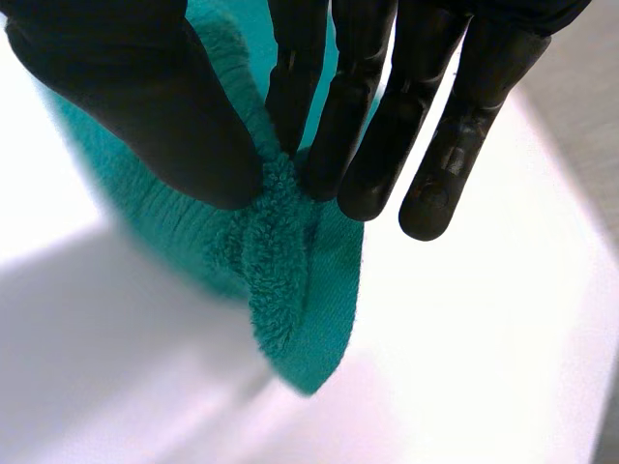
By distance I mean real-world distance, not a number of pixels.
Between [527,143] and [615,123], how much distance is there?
0.402ft

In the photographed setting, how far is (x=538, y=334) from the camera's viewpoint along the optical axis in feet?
1.37

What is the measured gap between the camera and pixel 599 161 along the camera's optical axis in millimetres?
582

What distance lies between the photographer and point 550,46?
565mm

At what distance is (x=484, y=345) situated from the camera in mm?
373

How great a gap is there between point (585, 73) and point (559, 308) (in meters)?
0.35

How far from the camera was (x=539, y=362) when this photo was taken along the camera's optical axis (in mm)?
404

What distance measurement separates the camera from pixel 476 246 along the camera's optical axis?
42.0 cm

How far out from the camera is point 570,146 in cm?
59.9

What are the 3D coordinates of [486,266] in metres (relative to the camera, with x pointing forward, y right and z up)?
(0.415, 0.197, -0.041)

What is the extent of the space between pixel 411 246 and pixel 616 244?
46.7cm

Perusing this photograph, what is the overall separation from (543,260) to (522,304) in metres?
0.09

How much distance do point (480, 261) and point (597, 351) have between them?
0.22 m

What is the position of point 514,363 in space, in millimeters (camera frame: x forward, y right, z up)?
(385, 212, -138)

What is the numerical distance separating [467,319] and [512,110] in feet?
1.21

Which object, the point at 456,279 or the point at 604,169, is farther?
the point at 604,169

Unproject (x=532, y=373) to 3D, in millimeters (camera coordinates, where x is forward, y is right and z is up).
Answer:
(394, 236, -151)

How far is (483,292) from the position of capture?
397 millimetres

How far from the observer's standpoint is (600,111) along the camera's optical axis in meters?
0.56

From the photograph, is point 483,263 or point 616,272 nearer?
point 483,263
